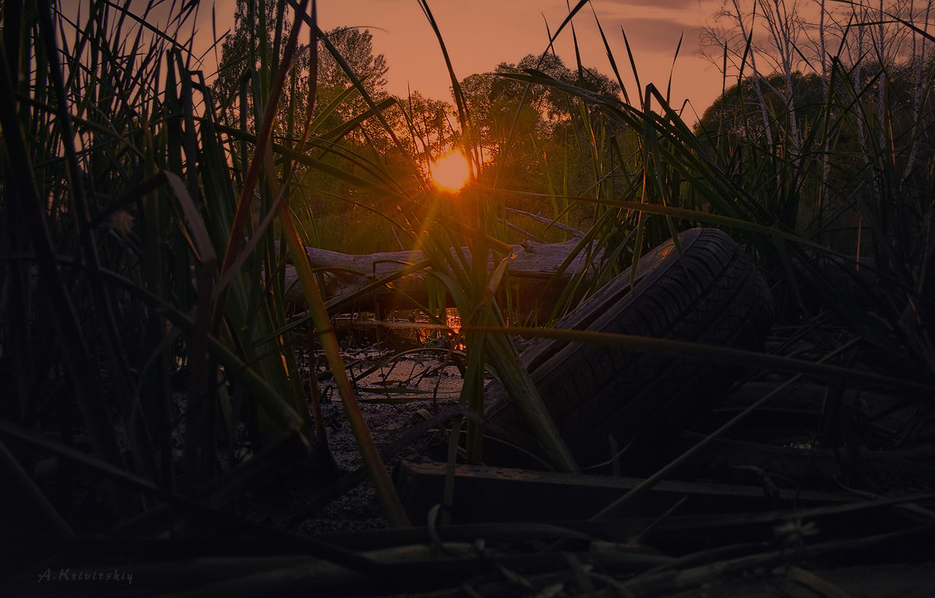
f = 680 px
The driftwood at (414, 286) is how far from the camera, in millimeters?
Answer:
3005 mm
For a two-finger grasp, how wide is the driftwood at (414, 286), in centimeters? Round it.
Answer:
26 cm
